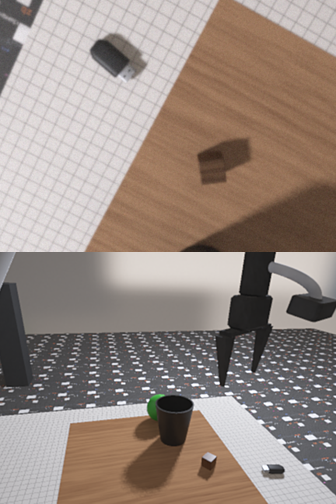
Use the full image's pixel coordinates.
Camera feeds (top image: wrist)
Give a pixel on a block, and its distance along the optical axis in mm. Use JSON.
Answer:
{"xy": [211, 167], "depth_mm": 292}

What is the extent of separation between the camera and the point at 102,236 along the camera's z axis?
0.331m

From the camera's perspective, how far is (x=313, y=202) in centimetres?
32.1

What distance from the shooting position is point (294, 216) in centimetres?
32.4

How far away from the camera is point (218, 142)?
12.16 inches

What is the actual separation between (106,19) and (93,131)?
97mm

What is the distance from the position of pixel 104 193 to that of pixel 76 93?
94 millimetres

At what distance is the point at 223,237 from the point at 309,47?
0.611 ft

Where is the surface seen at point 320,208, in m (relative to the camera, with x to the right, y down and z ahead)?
(0.139, 0.075, 0.322)

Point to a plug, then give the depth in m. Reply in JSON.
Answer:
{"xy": [112, 60], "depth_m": 0.283}

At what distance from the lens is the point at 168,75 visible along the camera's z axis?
0.296 metres

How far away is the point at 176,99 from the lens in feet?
0.986

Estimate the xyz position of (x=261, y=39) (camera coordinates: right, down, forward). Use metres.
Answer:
(0.078, -0.072, 0.288)

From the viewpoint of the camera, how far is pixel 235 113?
0.303 metres

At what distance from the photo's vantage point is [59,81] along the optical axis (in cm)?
29.9
